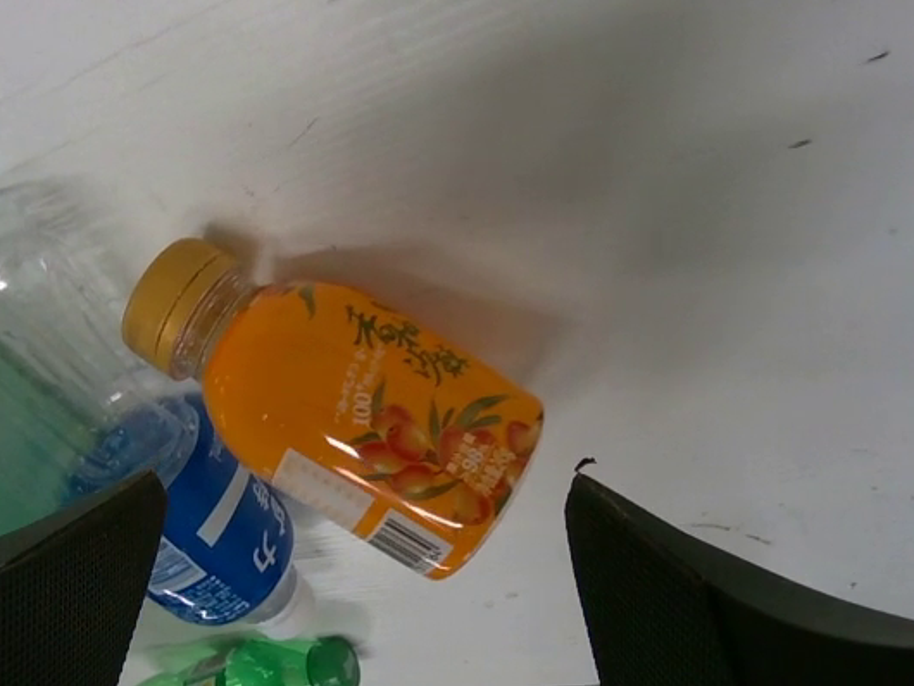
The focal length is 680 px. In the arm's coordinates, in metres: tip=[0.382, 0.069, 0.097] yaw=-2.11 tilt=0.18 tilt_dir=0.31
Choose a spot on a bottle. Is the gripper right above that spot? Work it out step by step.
Bottle: at (340, 400)
Spot straight below the gripper: (387, 375)
Error right in the picture ≈ -0.011 m
Error up in the picture ≈ -0.005 m
Picture right, in the arm's axes = (cos(yaw), sin(yaw)) = (cos(-2.11), sin(-2.11)) = (-0.513, -0.858)
Picture up, in the arm's axes = (-sin(yaw), cos(yaw)) = (0.858, -0.513)
Move = error right · picture right + error up · picture up = -0.011 · (-0.513, -0.858) + (-0.005) · (0.858, -0.513) = (0.001, 0.012) m
Target = tip + move = (0.382, 0.069) + (0.001, 0.012) = (0.383, 0.081) m
Length of the move = √(0.001² + 0.012²) = 0.012 m
Lined up (within 0.02 m)? 0.012 < 0.02, so yes
